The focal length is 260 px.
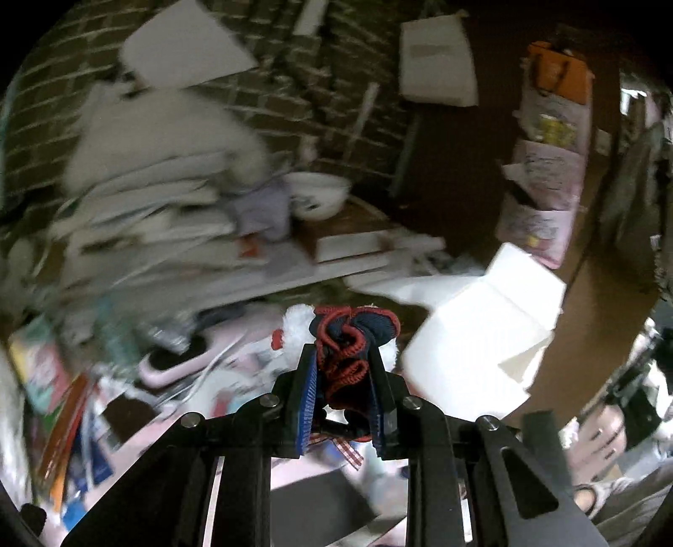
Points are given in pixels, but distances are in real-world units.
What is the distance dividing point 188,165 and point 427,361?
38.2 cm

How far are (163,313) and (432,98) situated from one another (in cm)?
78.2

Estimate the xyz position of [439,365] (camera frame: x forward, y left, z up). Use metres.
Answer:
(0.248, -0.109, -0.083)

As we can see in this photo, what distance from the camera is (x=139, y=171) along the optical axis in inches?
10.03

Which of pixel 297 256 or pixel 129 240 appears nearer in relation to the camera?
pixel 129 240

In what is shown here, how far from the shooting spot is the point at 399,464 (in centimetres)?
23.6

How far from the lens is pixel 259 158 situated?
40.5 centimetres

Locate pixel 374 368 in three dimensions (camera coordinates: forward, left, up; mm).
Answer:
(96, -15, -32)

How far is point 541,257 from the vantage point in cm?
46.1

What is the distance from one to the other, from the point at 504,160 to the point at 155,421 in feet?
2.698

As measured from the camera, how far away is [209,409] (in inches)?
9.36

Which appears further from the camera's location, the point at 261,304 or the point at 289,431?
the point at 261,304

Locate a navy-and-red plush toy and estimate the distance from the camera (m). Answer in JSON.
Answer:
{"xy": [351, 358], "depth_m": 0.106}

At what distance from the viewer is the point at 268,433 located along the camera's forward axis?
2.60 inches

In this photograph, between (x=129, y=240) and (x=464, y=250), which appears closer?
(x=129, y=240)

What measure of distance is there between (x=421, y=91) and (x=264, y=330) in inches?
28.60

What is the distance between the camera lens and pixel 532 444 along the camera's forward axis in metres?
0.111

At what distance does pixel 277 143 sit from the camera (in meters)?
0.557
